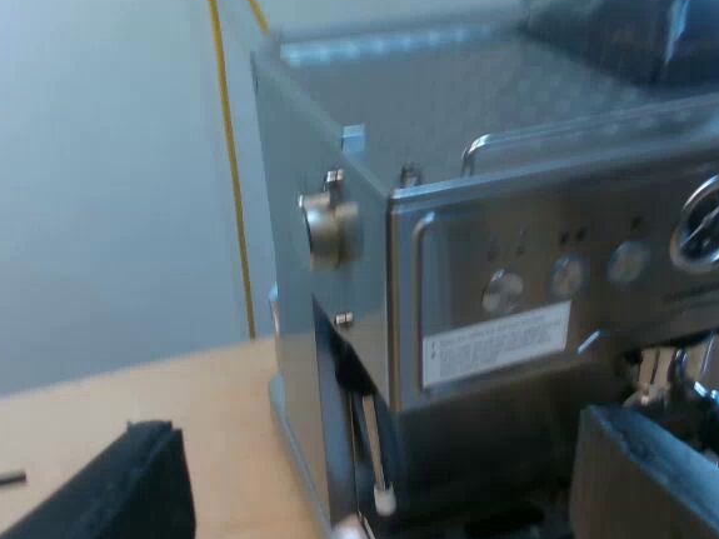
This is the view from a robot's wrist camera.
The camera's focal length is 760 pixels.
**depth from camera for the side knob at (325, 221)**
13.6 inches

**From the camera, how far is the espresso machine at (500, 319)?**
12.5 inches

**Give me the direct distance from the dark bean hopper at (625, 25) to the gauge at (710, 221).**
4.5 inches

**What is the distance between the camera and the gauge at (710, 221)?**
13.1 inches

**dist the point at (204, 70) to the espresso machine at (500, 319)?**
34.8 inches

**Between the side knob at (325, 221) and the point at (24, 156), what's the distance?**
34.0 inches

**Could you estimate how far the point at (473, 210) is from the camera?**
11.3 inches

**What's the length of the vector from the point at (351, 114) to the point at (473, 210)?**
4.0 inches

